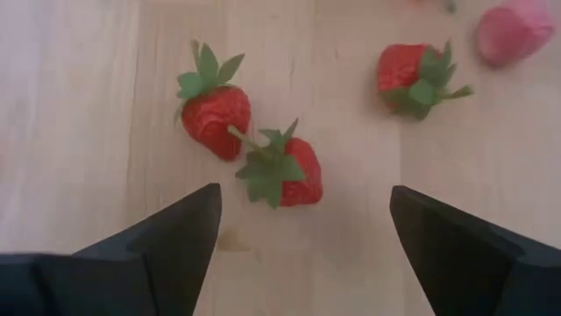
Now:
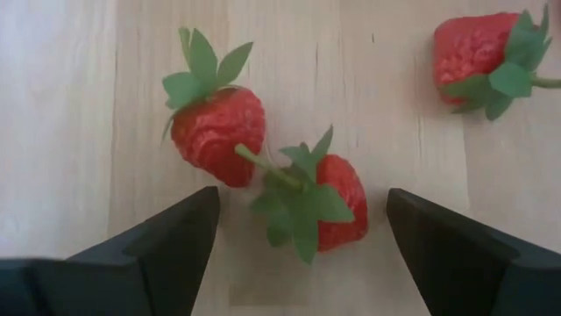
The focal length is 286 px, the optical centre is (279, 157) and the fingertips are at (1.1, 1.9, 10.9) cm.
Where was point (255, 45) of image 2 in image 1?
[246, 55]
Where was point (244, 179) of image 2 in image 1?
[232, 155]
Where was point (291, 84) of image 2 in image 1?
[272, 86]
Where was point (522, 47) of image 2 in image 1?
[431, 70]
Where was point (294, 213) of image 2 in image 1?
[267, 177]
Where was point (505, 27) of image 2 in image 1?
[418, 55]
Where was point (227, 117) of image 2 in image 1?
[223, 106]
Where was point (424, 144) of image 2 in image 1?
[370, 136]
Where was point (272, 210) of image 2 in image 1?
[251, 175]
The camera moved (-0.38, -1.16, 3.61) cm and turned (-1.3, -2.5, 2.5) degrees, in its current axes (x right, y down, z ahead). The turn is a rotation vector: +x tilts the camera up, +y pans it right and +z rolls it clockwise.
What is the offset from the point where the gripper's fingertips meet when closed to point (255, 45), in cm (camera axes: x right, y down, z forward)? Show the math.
Same point in image 1: (246, 55)
Lens distortion: small
Corrected for the turn = (246, 55) rotated by (1.3, 2.5, -2.5) degrees = (254, 49)
Parallax in y = 49 - 45 = 4 px, too small to triangulate
Estimated depth ≈ 11.8 cm
Right of the camera = (x - centre x) × depth / focal length = (255 - 279) × 11.8 / 286 = -1.0 cm
Down from the camera = (y - centre y) × depth / focal length = (45 - 157) × 11.8 / 286 = -4.6 cm
Offset = (right, down, depth) - fingertips = (-1.0, -4.6, 11.8) - (1.1, 1.9, 10.9) = (-2.1, -6.5, 0.9) cm
Would the fingertips close on that exact spot? no
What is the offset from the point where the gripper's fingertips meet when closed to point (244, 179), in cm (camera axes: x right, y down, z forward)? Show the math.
Same point in image 1: (232, 155)
Lens distortion: small
Corrected for the turn = (232, 155) rotated by (1.3, 2.5, -2.5) degrees = (245, 150)
Parallax in y = 150 - 179 = -29 px
Pixels from centre = 150 - 157 = -7 px
Depth = (focal length × move down - pixels from centre × move ahead) / parallax = (286 × (-1.16) - (-7) × 3.61) / (-29) = (-331.76 - (-25.27)) / (-29) = -306.49 / (-29) = 10.6 cm
Right of the camera = (x - centre x) × depth / focal length = (244 - 279) × 10.6 / 286 = -1.3 cm
Down from the camera = (y - centre y) × depth / focal length = (179 - 157) × 10.6 / 286 = 0.8 cm
Offset = (right, down, depth) - fingertips = (-1.3, 0.8, 10.6) - (1.1, 1.9, 10.9) = (-2.4, -1.1, -0.3) cm
Would the fingertips close on that exact spot? maybe
